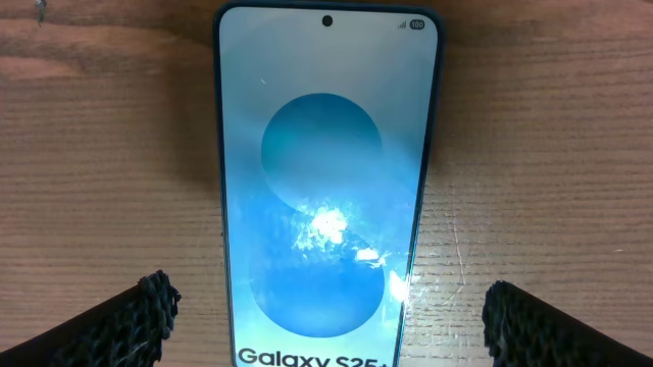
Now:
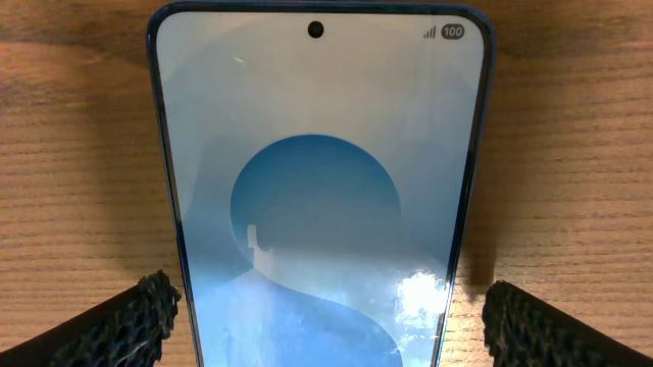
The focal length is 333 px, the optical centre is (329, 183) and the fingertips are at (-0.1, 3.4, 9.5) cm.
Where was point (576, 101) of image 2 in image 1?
[506, 78]
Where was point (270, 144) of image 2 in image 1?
[294, 99]
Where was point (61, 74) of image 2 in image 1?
[146, 50]
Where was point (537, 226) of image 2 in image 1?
[482, 171]
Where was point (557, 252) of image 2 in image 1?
[499, 192]
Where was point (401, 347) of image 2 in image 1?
[383, 261]
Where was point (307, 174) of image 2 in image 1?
[317, 123]
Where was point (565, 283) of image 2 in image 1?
[506, 217]
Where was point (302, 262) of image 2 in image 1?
[310, 190]
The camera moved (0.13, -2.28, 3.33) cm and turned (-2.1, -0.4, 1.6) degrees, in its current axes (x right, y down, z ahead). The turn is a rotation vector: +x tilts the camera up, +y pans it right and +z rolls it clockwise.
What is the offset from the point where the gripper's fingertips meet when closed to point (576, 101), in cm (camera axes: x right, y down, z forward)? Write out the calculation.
In image 1: (506, 78)
Lens distortion: small
Corrected for the turn = (506, 78) rotated by (2.1, 0.4, -1.6) degrees = (508, 59)
Parallax in x = 508 - 576 = -68 px
Pixels from centre = 508 - 329 = 179 px
Depth = (focal length · move right - pixels from centre · move ahead) / parallax = (333 · 0.13 - 179 · 3.33) / (-68) = (43.29 - 596.07) / (-68) = -552.78 / (-68) = 8.1 cm
Right of the camera = (x - centre x) · depth / focal length = (576 - 329) · 8.1 / 333 = 6.0 cm
Down from the camera = (y - centre y) · depth / focal length = (101 - 183) · 8.1 / 333 = -2.0 cm
Offset = (right, down, depth) - fingertips = (6.0, -2.0, 8.1) - (-0.1, 3.4, 9.5) = (6.1, -5.4, -1.4) cm
Would closing now pinch that exact spot? no
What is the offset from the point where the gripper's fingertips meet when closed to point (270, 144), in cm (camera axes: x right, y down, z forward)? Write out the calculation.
In image 1: (294, 99)
Lens distortion: small
Corrected for the turn = (294, 99) rotated by (2.1, 0.4, -1.6) degrees = (293, 87)
Parallax in y = 87 - 144 = -57 px
Pixels from centre = 87 - 183 = -96 px
Depth = (focal length · move down - pixels from centre · move ahead) / parallax = (333 · (-2.28) - (-96) · 3.33) / (-57) = (-759.24 - (-319.68)) / (-57) = -439.56 / (-57) = 7.7 cm
Right of the camera = (x - centre x) · depth / focal length = (270 - 329) · 7.7 / 333 = -1.4 cm
Down from the camera = (y - centre y) · depth / focal length = (144 - 183) · 7.7 / 333 = -0.9 cm
Offset = (right, down, depth) - fingertips = (-1.4, -0.9, 7.7) - (-0.1, 3.4, 9.5) = (-1.3, -4.3, -1.8) cm
Would closing now pinch that exact spot? no
